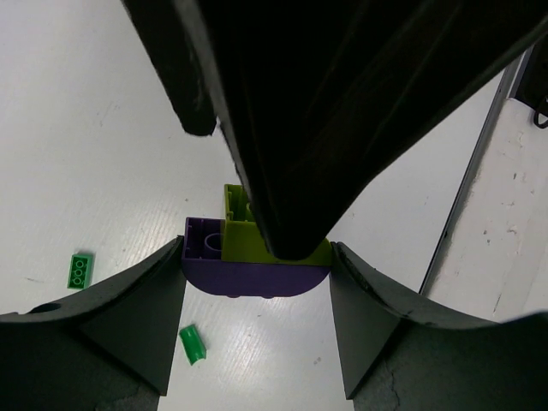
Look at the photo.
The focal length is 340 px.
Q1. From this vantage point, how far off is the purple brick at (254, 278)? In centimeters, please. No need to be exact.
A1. 14cm

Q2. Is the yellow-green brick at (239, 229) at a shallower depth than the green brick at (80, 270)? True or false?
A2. true

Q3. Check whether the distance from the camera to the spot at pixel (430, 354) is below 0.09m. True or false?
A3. true

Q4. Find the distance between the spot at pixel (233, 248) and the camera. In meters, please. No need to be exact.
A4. 0.13m

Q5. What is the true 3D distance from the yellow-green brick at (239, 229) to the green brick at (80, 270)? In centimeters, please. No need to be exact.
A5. 25cm

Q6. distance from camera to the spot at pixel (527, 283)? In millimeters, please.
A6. 415mm

